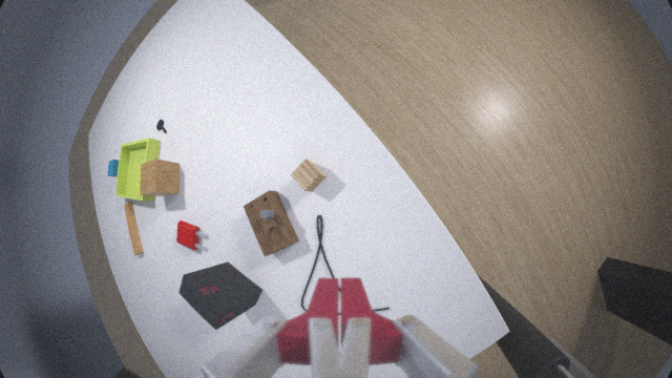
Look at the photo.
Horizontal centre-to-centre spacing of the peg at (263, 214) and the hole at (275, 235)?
2.9 cm
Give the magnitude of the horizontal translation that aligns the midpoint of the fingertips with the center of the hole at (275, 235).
12.9 cm
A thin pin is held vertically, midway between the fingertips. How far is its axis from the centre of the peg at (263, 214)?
13.7 cm
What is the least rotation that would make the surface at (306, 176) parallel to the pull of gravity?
90 degrees
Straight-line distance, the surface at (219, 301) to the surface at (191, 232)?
15.8 cm
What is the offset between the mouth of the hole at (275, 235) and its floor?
0.4 cm
